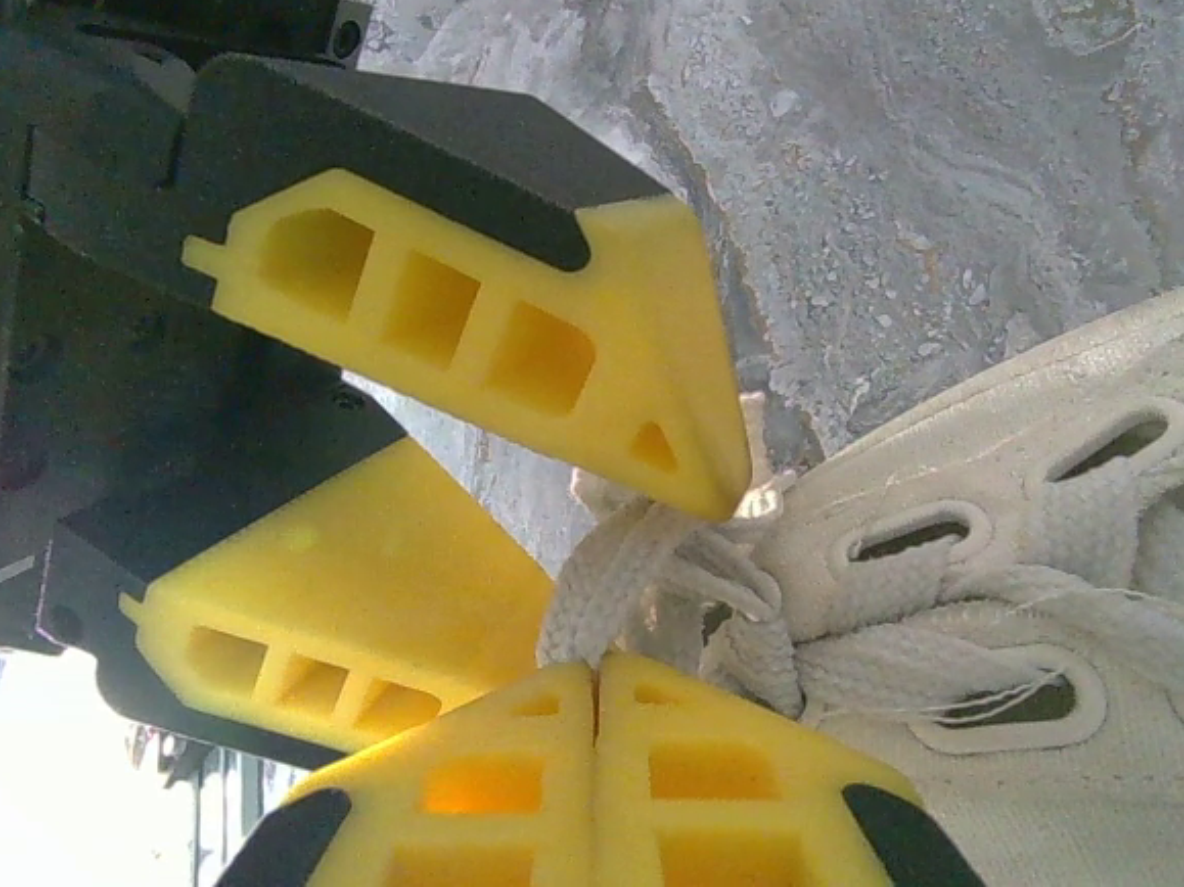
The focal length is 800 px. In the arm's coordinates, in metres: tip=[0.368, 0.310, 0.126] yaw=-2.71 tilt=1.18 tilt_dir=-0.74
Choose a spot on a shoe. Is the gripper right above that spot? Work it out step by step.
Shoe: at (1074, 581)
Going straight down, the gripper lands at: (965, 782)
Offset right in the picture ≈ 0.044 m
Offset up in the picture ≈ 0.014 m
Picture right, in the arm's axes = (cos(yaw), sin(yaw)) = (cos(-2.71), sin(-2.71)) = (-0.908, -0.418)
Picture up, in the arm's axes = (-sin(yaw), cos(yaw)) = (0.418, -0.908)
Move = offset right * picture right + offset up * picture up = 0.044 * (-0.908, -0.418) + 0.014 * (0.418, -0.908) = (-0.034, -0.031) m
Target = tip + move = (0.368, 0.310) + (-0.034, -0.031) = (0.334, 0.279) m
Length of the move = sqrt((-0.034)^2 + (-0.031)^2) = 0.046 m
Lined up (within 0.02 m)? 0.046 >= 0.02, so no
